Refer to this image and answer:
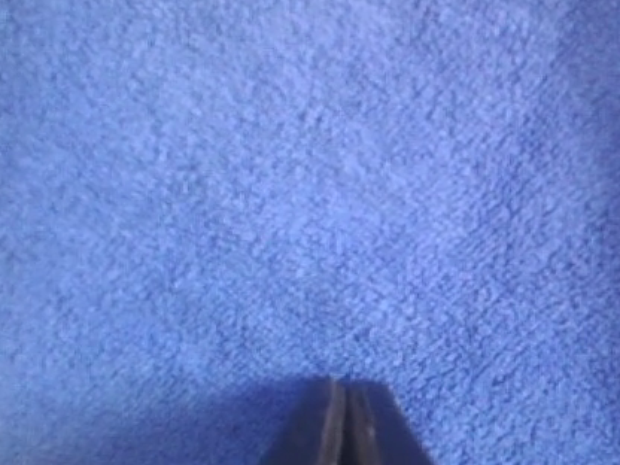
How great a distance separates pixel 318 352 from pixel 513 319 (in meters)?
0.031

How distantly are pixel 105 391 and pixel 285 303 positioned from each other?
0.031 meters

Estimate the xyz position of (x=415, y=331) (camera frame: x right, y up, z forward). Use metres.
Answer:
(0.017, -0.016, 0.115)

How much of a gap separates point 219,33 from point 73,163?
1.15 inches

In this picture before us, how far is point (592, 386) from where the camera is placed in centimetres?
11.6

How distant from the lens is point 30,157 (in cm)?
11.2

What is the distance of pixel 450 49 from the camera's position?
4.32 inches

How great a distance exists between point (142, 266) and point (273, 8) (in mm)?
43

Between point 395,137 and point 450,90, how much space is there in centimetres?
1.1

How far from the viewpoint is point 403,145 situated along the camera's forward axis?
0.112 m

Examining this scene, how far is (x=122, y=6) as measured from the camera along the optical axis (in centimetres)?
10.9

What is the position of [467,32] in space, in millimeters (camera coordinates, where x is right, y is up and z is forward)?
(23, 30, 109)

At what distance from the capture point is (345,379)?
0.114 m

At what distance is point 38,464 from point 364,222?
0.210 ft

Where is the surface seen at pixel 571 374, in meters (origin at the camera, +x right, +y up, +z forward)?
(0.042, -0.023, 0.116)

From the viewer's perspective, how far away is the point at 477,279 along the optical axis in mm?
114

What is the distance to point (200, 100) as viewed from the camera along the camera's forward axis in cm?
11.1

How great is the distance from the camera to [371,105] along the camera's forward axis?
0.364ft
